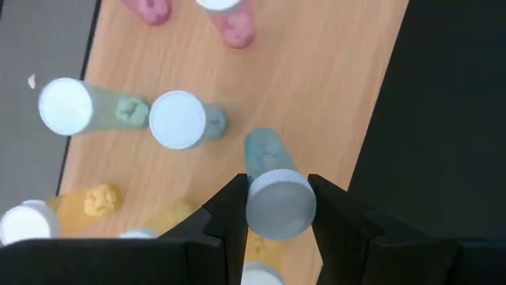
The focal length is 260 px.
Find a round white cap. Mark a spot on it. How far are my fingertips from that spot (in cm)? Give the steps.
Where the fingertips would meet: pixel (278, 190), depth: about 11.0 cm
Round white cap: pixel (66, 108), depth: about 11.8 cm
Forward = object depth - fingertip depth = 11.8 - 11.0 = 0.8 cm
Right of the fingertips: about -9.8 cm
Down from the fingertips: about -3.6 cm
Total distance = sqrt(forward^2 + right^2 + down^2) = sqrt(0.8^2 + (-9.8)^2 + (-3.6)^2) = 10.5 cm
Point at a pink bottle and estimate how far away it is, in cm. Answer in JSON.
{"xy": [232, 28], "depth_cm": 14.5}
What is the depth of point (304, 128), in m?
0.165
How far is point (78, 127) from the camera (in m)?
0.118
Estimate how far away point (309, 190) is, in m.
0.090
